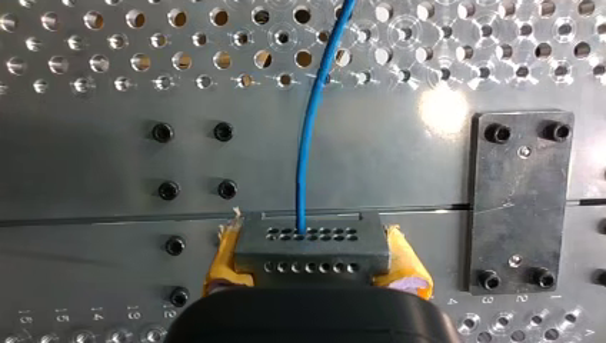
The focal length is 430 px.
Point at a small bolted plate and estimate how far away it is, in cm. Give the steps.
Pixel: (520, 157)
Edges: (517, 292), (523, 112)
Apparent size = √((523 − 517)² + (292 − 112)²) = 180 px
Real size ≈ 10.0 cm
Distance = focal length × real size ÷ apparent size = 430 × 10.0 ÷ 180 = 23.9 cm
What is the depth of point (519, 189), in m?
0.229
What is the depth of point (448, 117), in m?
0.223
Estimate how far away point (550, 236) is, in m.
0.235
